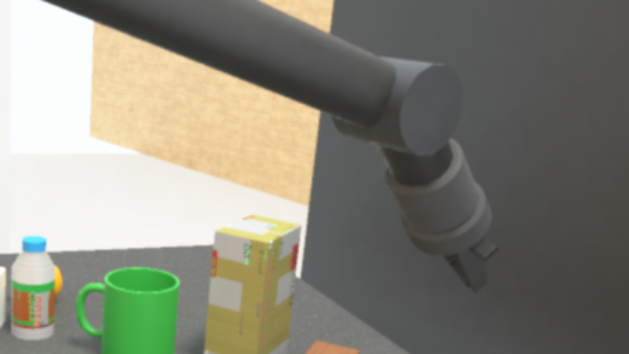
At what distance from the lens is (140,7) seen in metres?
0.461

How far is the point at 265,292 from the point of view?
869 mm

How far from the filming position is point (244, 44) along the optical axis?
20.07 inches

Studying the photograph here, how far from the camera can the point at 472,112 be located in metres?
1.134

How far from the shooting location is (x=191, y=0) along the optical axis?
0.479 meters

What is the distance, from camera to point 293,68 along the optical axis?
53.8 cm

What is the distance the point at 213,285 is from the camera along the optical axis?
34.80 inches

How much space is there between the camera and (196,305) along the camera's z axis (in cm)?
111.0
